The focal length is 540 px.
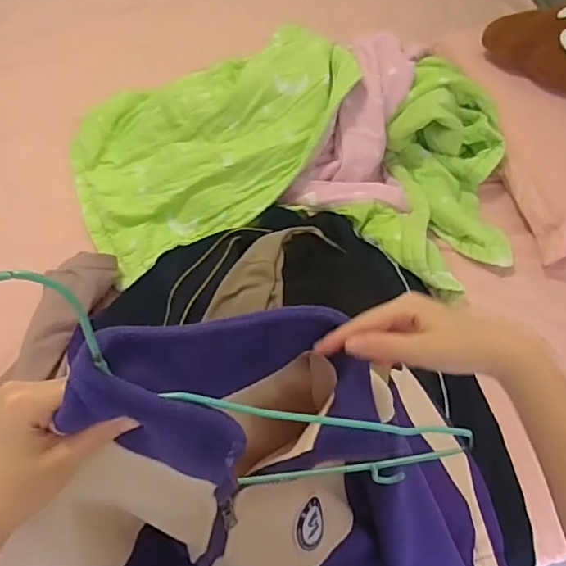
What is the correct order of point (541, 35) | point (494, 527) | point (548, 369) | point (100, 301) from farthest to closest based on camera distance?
point (541, 35) → point (100, 301) → point (494, 527) → point (548, 369)

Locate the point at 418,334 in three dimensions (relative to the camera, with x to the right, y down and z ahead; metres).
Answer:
(0.099, 0.038, 0.389)

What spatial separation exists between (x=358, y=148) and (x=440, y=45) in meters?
0.533

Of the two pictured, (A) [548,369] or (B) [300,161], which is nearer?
(A) [548,369]

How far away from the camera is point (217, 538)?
0.413 meters

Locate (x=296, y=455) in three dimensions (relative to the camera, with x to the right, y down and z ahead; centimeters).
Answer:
(1.1, 13.3, 40.6)

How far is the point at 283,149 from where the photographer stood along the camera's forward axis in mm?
1089

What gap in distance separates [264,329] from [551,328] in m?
0.805

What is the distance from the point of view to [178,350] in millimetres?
337

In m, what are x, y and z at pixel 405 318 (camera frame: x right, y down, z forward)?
(0.090, 0.026, 0.396)

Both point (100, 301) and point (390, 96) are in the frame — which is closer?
point (100, 301)

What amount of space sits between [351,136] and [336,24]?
0.752 m

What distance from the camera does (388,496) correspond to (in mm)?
584

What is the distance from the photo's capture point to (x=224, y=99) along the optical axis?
3.616 ft

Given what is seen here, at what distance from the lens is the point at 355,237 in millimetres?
1035

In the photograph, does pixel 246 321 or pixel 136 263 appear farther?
pixel 136 263

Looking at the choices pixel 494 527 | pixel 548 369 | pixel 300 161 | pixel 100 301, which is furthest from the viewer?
pixel 300 161

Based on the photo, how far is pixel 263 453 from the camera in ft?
1.413

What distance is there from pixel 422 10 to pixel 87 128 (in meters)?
1.091

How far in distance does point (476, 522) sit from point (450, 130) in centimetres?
76.1

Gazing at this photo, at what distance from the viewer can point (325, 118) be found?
107.7 cm

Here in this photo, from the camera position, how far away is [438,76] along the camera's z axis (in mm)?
1130

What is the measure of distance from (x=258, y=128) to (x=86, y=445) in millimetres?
903
